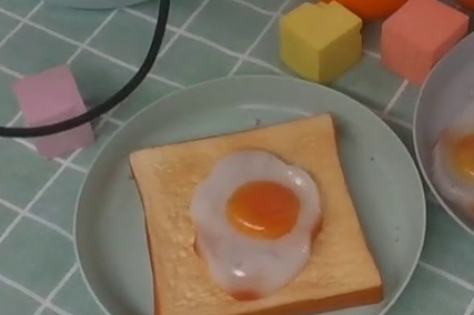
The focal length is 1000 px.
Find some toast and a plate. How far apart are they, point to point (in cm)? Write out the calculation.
Toast: at (335, 284), depth ≈ 50.0 cm
Plate: at (246, 101), depth ≈ 59.3 cm
Difference across the image ≈ 10.8 cm
Depth difference = 59.3 - 50.0 = 9.3 cm
Straight-line distance = √(difference across the image² + depth difference²) = √(10.8² + 9.3²) = 14.3 cm
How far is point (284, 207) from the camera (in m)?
0.518
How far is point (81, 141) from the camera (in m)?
0.594
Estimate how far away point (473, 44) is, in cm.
58.5
